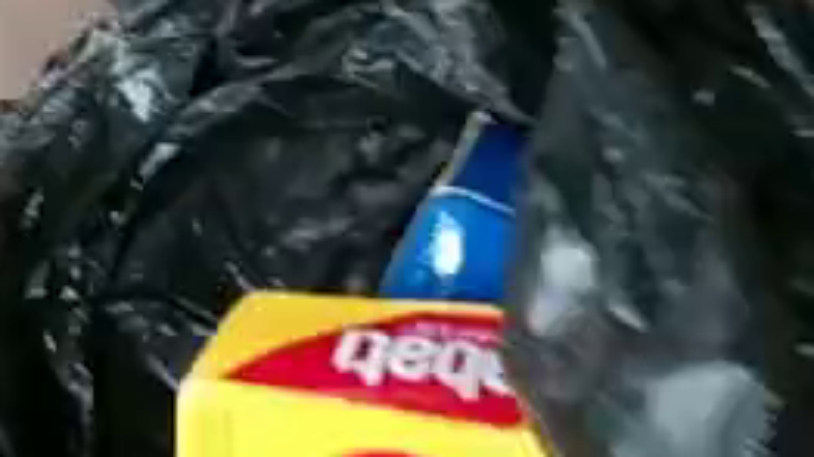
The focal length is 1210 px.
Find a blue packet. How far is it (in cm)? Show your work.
Position in the image: (455, 222)
Endpoints: (436, 299), (521, 129)
Size in the image = √((521 − 436)² + (299 − 129)²) = 190 px
Real size ≈ 4.3 cm
Depth = focal length × real size ÷ size in the image = 1210 × 4.3 ÷ 190 = 27.4 cm
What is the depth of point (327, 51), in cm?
30.2
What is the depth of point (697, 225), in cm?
18.4
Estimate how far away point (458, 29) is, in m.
0.270
